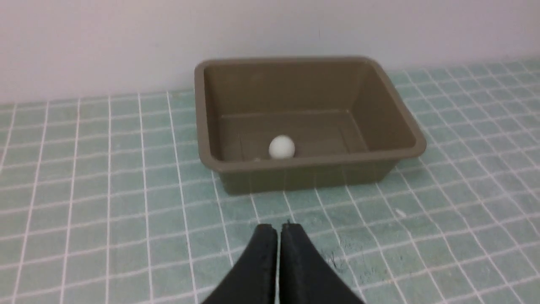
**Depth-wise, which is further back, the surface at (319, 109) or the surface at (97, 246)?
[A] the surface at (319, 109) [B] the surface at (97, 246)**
A

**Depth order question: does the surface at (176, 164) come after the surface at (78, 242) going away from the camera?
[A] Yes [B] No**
A

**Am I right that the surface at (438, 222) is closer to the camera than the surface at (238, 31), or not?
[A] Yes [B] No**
A

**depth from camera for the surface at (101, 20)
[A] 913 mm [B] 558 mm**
B

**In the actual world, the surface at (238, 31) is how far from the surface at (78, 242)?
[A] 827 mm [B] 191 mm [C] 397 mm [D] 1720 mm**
C

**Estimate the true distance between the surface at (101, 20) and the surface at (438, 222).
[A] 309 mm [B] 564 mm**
B

